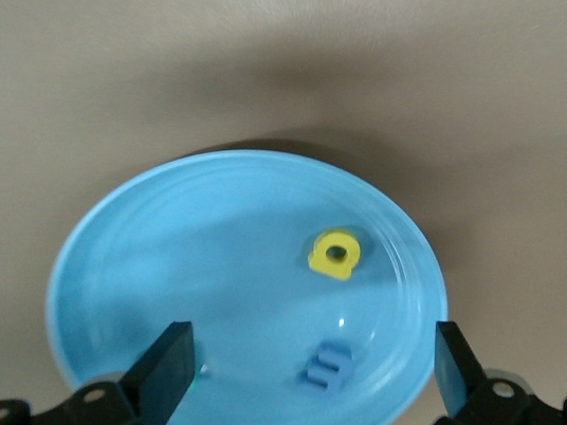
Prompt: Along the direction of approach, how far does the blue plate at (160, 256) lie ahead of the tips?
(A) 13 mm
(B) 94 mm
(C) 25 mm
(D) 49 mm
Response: (D)

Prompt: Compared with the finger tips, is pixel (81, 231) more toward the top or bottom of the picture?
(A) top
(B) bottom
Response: (A)

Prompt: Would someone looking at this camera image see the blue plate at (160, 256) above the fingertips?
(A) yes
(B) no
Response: (A)

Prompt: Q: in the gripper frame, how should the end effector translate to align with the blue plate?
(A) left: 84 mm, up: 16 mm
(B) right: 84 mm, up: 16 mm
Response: (A)

